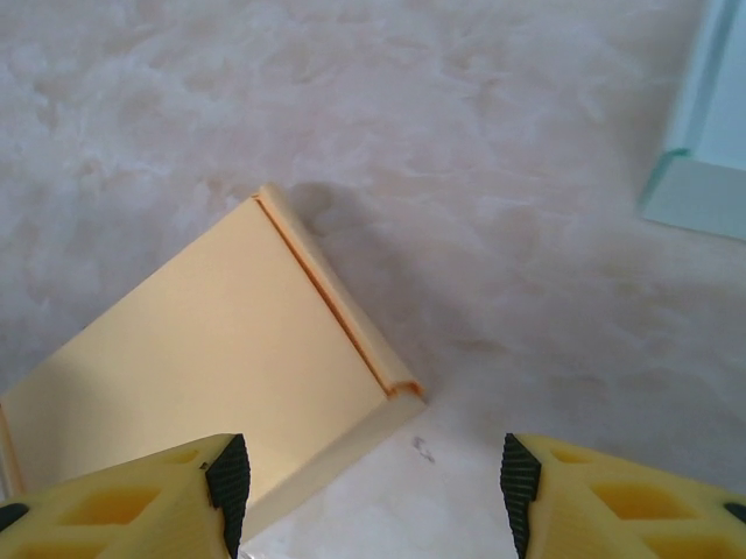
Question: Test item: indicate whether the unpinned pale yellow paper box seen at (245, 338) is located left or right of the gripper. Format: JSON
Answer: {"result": "left"}

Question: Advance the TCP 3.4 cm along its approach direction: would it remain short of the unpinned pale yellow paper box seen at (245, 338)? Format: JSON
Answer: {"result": true}

